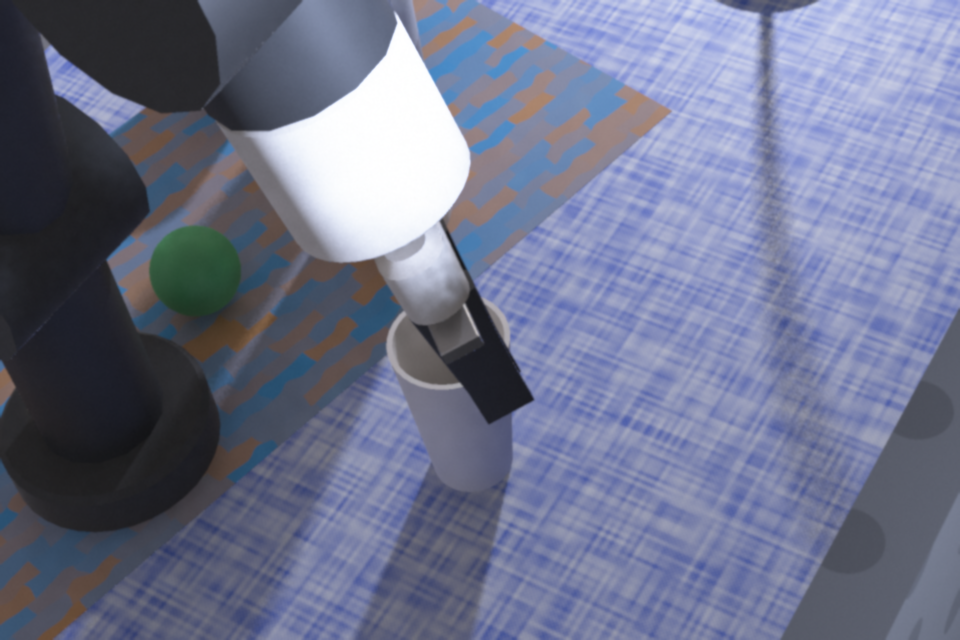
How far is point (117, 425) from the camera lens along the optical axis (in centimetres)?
97.4

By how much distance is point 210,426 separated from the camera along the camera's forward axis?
1.014m

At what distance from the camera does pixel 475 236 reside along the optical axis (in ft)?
3.655

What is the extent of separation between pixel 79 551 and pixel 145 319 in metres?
0.171

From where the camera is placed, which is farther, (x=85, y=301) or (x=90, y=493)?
(x=90, y=493)

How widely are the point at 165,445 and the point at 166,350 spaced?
7.0 centimetres

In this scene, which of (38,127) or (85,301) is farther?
(85,301)

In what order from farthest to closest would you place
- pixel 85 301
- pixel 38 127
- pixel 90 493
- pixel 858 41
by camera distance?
pixel 858 41, pixel 90 493, pixel 85 301, pixel 38 127

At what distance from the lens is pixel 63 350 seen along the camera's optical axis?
0.916m

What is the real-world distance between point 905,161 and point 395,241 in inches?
23.14

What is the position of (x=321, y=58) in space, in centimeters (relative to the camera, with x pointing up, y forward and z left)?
(8.4, 56.0, 5.1)

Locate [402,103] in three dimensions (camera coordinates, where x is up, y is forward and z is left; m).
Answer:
(0.073, 0.589, 0.026)

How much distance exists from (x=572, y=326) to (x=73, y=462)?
0.305 meters

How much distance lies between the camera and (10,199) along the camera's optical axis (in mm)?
819

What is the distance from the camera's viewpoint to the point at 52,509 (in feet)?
3.243

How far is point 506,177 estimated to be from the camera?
3.753 ft

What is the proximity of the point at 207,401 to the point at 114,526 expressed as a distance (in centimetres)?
8.9

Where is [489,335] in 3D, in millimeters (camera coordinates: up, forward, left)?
(-6, 673, -4)

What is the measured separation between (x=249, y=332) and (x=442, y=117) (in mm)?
496

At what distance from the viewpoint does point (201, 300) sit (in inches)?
41.92

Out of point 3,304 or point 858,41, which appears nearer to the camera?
point 3,304

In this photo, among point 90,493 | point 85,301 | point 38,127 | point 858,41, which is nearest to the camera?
point 38,127

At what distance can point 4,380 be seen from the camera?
42.69 inches
